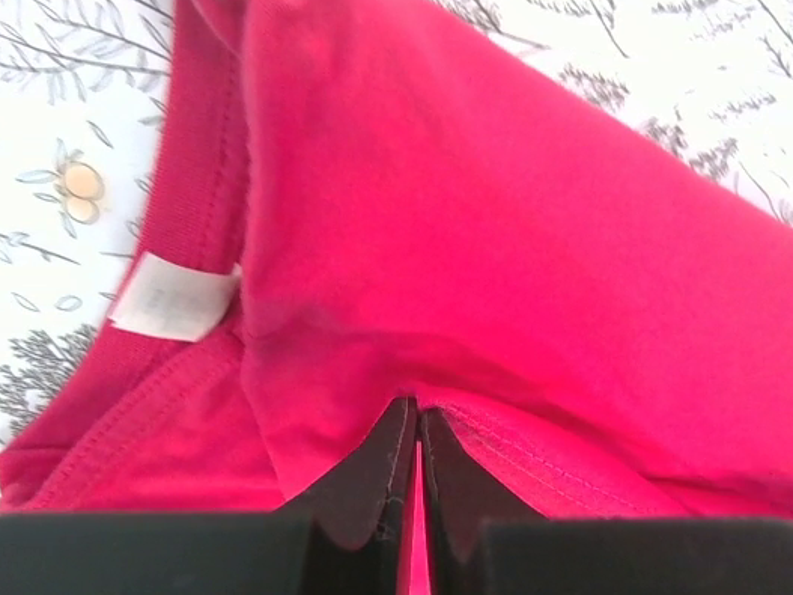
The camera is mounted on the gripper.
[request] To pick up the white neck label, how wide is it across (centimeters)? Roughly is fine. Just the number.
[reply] 3
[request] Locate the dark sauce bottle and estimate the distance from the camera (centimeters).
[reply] no dark sauce bottle in this image
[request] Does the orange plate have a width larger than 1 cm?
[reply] no orange plate in this image
